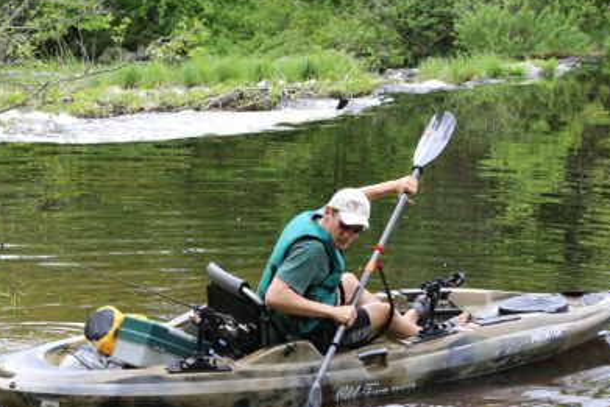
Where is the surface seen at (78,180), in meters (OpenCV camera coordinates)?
(-2.84, -0.29, 13.95)

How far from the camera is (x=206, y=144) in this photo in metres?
17.6

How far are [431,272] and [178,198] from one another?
4.03m

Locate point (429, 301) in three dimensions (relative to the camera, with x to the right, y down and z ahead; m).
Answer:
(0.85, 0.67, 7.61)

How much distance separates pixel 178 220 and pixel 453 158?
629 centimetres

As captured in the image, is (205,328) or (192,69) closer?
(205,328)

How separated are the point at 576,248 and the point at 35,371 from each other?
247 inches

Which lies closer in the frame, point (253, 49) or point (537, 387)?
point (537, 387)

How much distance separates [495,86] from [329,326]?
70.6 ft

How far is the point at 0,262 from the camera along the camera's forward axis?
9.68m

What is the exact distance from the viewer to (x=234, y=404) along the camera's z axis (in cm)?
642

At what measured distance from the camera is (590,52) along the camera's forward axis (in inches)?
1506

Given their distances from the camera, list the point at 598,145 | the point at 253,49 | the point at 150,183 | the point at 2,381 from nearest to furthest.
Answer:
the point at 2,381
the point at 150,183
the point at 598,145
the point at 253,49

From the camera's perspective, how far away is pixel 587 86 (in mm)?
27870

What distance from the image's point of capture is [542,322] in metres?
7.67

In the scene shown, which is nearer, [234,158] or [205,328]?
[205,328]

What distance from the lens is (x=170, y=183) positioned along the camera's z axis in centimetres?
1388

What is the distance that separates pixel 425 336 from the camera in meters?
7.26

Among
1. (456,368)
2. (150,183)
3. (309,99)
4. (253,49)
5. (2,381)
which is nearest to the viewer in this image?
(2,381)

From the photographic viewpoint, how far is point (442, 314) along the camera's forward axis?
319 inches

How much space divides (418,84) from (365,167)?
12.5 m

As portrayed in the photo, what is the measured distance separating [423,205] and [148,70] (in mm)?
11284

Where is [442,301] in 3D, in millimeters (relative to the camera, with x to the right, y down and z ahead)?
(1015, 728, 8252)
